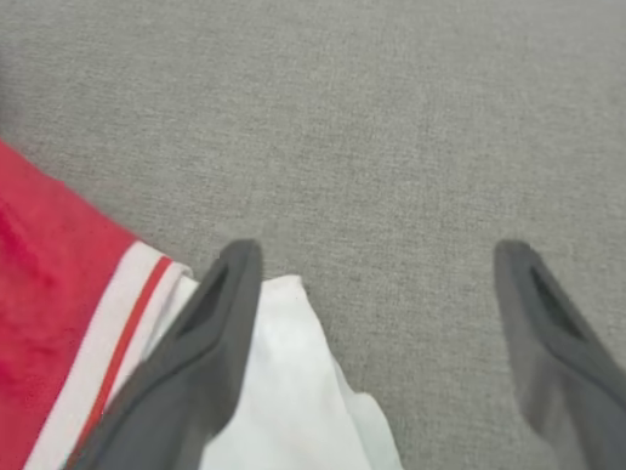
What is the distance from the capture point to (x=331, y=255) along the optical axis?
0.220 meters

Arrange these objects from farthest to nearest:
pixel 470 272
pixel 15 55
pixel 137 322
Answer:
pixel 15 55 > pixel 470 272 > pixel 137 322

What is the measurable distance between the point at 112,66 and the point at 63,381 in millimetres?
158

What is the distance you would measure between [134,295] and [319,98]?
0.129m

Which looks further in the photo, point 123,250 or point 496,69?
point 496,69

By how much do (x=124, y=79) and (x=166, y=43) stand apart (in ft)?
0.113

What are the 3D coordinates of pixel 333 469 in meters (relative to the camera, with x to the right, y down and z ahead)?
(0.006, 0.068, 0.174)

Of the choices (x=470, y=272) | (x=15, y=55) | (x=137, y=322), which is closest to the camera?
(x=137, y=322)

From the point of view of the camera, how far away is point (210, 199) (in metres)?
0.234

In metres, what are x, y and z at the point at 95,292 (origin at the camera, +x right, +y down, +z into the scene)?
(-0.068, 0.018, 0.194)

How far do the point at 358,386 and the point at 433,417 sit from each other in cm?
2.6

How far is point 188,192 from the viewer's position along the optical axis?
236mm

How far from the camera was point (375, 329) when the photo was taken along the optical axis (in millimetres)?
203

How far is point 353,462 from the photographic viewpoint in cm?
17.4

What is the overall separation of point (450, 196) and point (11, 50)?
21.7 cm

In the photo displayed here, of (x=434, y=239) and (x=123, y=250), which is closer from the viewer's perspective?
(x=123, y=250)

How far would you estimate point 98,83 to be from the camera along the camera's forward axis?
0.907 ft

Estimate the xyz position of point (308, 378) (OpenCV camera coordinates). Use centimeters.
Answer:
(-0.1, 4.4, 18.5)

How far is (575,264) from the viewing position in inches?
8.73

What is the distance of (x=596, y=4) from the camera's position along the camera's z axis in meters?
0.355

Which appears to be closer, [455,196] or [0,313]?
[0,313]

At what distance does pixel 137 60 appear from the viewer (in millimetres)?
288

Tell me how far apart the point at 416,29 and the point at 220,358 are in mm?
275
